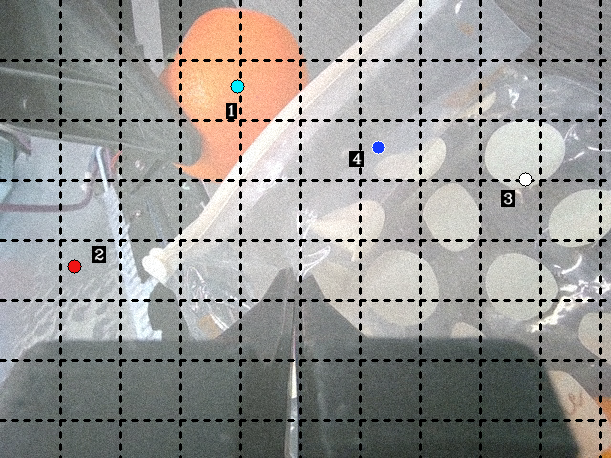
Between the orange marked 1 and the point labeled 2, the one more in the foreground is the orange marked 1.
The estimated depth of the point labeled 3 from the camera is 0.18 m.
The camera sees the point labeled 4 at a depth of 0.20 m.
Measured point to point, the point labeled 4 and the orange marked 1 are 0.09 m apart.
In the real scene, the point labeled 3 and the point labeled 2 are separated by 0.47 m, point to point.
